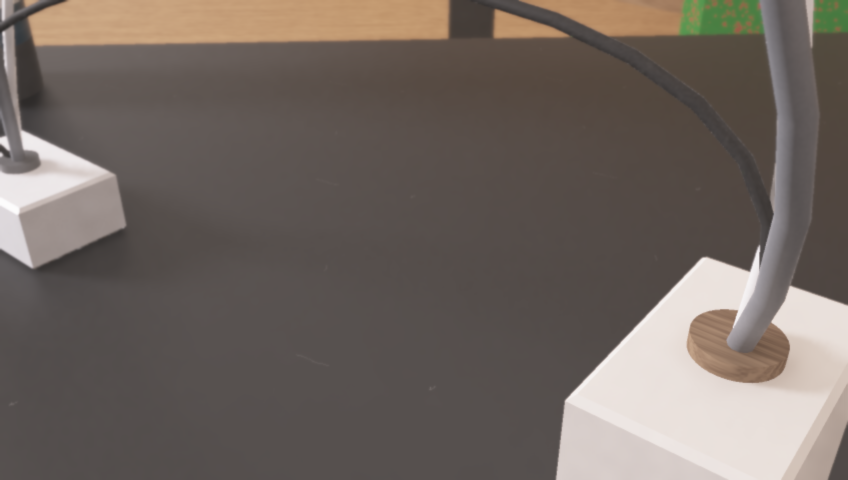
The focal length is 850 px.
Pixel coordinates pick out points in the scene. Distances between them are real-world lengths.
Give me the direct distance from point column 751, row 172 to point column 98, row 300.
321 millimeters.
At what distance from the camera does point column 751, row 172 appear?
202 millimeters.
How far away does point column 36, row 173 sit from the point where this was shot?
453 millimeters.
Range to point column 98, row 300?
414 millimeters.
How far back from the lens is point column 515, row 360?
375 millimeters.
